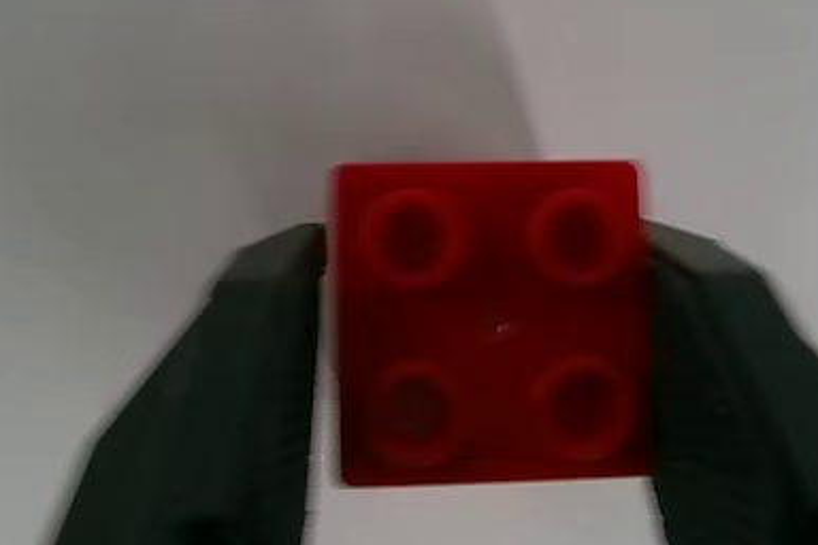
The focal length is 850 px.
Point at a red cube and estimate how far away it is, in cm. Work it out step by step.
Location: (491, 320)
Edges: (486, 163), (494, 482)
Apparent size = √((494 - 486)² + (482 - 163)²) = 319 px
Real size ≈ 3.1 cm
Depth = focal length × real size / apparent size = 850 × 3.1 / 319 = 8.3 cm
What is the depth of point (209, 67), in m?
0.121
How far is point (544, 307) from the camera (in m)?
0.082
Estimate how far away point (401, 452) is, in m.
0.081
